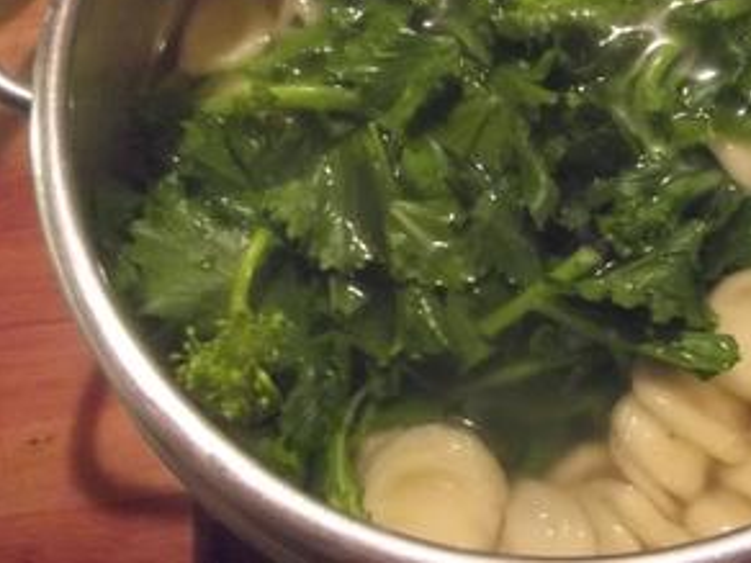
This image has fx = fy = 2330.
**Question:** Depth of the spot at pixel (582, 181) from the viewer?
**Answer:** roughly 46.9 cm

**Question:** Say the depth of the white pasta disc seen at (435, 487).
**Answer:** roughly 44.4 cm

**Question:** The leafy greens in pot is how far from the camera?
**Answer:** roughly 46.5 cm

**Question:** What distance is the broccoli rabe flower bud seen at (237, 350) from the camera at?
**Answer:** roughly 44.2 cm

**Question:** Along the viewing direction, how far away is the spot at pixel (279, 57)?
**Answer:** roughly 48.8 cm

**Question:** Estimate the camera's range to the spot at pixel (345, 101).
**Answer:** roughly 47.4 cm

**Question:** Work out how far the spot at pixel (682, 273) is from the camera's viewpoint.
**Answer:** roughly 45.1 cm

